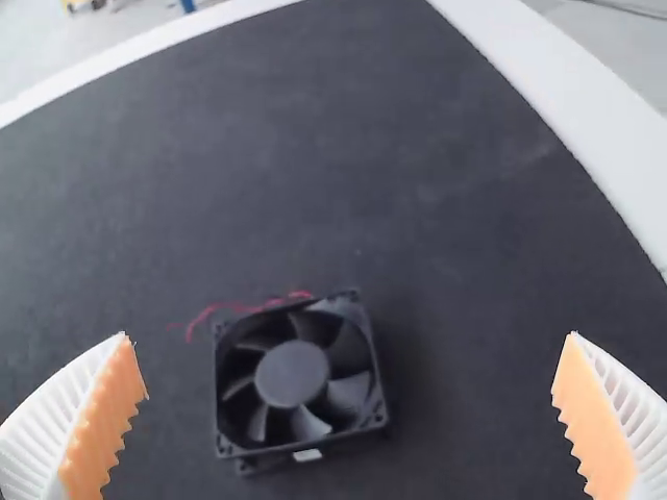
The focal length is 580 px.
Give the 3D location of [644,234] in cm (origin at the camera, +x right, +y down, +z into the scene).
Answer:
(21.9, -2.0, 36.1)

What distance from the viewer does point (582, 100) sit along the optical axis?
1.582ft

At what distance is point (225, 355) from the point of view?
328mm

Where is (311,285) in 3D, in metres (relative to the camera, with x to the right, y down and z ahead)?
(-0.020, 0.016, 0.392)

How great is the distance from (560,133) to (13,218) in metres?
0.589

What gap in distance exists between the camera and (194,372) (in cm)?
36.7

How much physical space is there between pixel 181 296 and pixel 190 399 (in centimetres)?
9.2

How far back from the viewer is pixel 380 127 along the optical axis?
0.505 meters

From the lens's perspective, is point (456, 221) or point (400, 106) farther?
point (400, 106)

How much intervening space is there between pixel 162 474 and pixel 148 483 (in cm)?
1.2

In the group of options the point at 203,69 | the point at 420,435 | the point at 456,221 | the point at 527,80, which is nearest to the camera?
the point at 420,435

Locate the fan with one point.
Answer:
[299, 382]

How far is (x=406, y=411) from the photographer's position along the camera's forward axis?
314 mm

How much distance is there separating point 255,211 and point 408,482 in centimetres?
25.9

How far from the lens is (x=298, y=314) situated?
0.337 m

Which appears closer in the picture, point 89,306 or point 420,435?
point 420,435

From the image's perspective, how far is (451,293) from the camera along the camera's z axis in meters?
0.361

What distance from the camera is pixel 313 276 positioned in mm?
398
